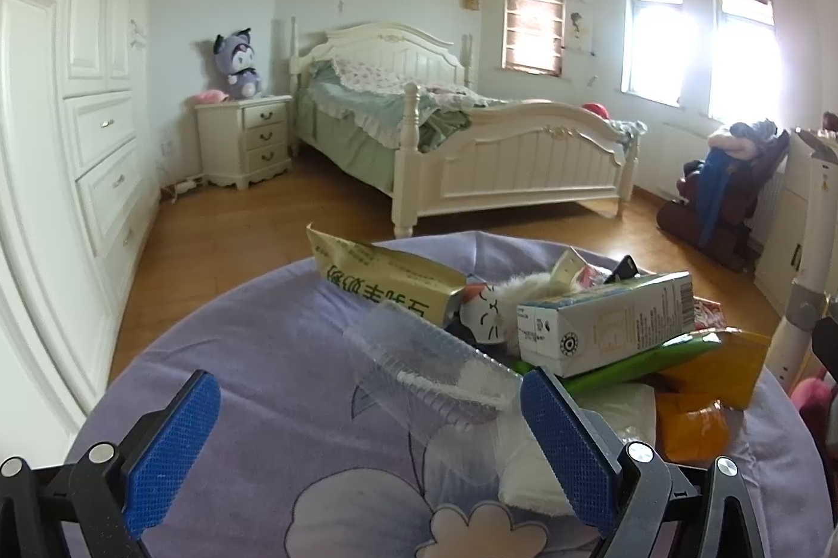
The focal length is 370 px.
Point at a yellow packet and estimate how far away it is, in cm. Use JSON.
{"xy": [424, 286], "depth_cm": 26.0}
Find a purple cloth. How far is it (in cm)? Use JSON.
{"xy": [294, 535], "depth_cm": 13.6}
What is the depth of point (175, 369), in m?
0.214
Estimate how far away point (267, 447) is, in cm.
17.8
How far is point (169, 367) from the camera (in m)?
0.215
